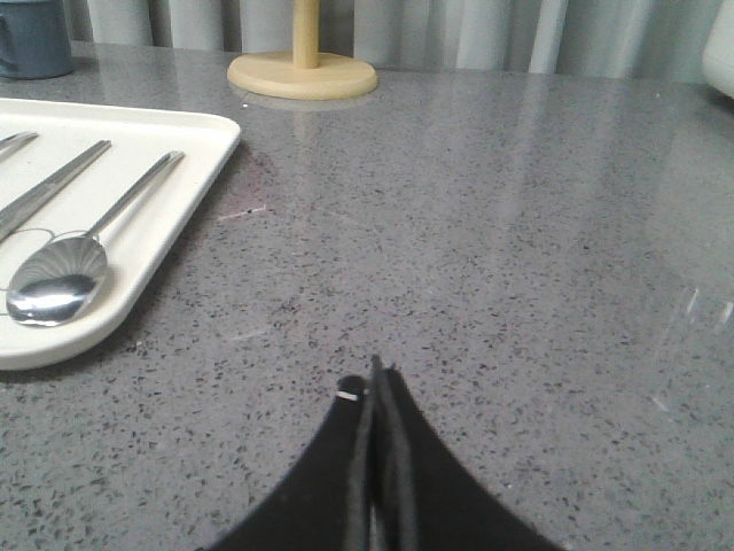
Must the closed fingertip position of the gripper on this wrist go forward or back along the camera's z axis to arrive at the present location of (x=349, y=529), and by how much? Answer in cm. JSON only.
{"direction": "back", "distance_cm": 5.2}

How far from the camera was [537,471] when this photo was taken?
0.592 ft

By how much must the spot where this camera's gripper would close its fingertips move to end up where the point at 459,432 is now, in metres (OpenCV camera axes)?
(0.029, 0.026, 0.075)

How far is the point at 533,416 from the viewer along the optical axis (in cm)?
20.1

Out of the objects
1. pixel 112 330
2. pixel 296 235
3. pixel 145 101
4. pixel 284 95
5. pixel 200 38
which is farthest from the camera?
pixel 200 38

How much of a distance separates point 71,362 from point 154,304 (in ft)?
0.14

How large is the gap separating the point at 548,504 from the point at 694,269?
18.2cm

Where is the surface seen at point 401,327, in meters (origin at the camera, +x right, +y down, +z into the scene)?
(0.016, 0.028, 0.238)

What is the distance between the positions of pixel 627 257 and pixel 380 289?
0.455ft

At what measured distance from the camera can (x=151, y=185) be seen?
337mm

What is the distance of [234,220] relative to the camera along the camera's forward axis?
0.31 m

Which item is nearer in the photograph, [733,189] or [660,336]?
[660,336]

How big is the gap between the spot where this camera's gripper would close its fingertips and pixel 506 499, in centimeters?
7.8

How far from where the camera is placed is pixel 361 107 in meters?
0.50

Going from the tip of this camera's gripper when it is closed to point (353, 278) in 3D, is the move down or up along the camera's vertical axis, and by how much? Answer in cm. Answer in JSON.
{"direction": "up", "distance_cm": 2.4}

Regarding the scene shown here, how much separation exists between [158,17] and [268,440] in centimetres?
61.7

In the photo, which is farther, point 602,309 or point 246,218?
point 246,218

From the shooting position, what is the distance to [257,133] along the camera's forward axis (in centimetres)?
42.8

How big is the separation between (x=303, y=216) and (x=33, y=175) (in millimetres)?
165

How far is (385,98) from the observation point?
20.95 inches

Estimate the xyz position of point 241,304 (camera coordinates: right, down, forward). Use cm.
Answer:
(-5.3, 1.8, 24.5)

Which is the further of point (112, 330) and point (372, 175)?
point (372, 175)

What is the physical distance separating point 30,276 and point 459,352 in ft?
0.59

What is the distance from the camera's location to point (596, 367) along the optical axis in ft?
0.73

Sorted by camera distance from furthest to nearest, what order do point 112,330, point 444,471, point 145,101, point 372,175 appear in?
point 145,101, point 372,175, point 112,330, point 444,471

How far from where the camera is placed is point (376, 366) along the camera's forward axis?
0.661 ft

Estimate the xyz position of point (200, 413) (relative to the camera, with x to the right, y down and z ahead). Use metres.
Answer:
(-0.055, 0.051, 0.192)
